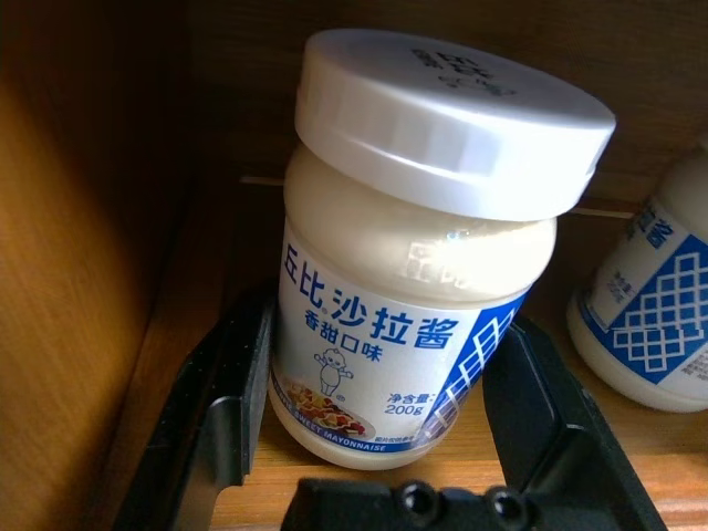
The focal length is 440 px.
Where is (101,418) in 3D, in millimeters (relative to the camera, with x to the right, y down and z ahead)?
(-60, 36, 102)

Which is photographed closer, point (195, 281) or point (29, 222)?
point (29, 222)

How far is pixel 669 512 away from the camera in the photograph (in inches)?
4.82

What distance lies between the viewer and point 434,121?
55 millimetres

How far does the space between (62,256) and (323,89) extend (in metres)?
0.058

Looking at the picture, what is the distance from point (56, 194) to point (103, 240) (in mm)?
23

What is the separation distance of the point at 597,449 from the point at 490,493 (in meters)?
0.019

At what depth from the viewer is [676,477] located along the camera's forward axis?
0.131 metres

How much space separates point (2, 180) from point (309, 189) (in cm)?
4.5

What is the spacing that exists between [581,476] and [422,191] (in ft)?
0.173

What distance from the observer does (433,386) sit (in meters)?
0.084

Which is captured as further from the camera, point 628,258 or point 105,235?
point 628,258

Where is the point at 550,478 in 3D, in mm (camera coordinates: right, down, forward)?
(34, 37, 75)

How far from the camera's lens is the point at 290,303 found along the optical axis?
0.084m

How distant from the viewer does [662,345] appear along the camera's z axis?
130 millimetres

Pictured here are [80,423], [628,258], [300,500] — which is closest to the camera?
[300,500]

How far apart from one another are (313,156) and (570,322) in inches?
5.19

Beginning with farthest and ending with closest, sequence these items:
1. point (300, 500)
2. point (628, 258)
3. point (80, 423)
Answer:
point (628, 258)
point (80, 423)
point (300, 500)

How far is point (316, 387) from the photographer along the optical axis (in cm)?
9.1

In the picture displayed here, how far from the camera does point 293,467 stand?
0.355 feet

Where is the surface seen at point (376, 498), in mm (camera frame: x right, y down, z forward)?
(3, 32, 60)

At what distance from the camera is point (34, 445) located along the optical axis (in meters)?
0.076
